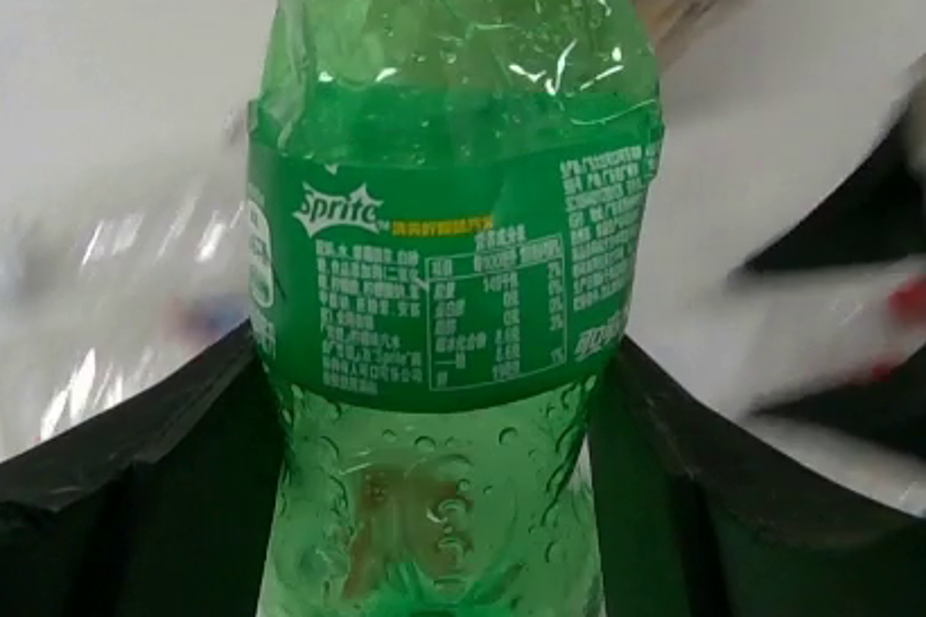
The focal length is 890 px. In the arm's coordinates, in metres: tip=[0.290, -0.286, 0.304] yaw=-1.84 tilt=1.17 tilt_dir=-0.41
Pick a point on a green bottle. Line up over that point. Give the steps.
Green bottle: pixel (441, 306)
Where the gripper would land: (438, 344)
Gap right in the image ≈ -0.011 m
Gap up in the image ≈ -0.002 m
Image right, in the arm's axes = (cos(yaw), sin(yaw)) = (cos(-1.84), sin(-1.84)) = (-0.266, -0.964)
Image up, in the arm's axes = (-sin(yaw), cos(yaw)) = (0.964, -0.266)
Move = gap right * image right + gap up * image up = -0.011 * (-0.266, -0.964) + (-0.002) * (0.964, -0.266) = (0.001, 0.011) m
New position = tip + move = (0.290, -0.286) + (0.001, 0.011) = (0.291, -0.275) m
Distance to move = sqrt(0.001^2 + 0.011^2) = 0.011 m
Lined up before moving (within 0.02 m)? 0.011 < 0.02, so yes
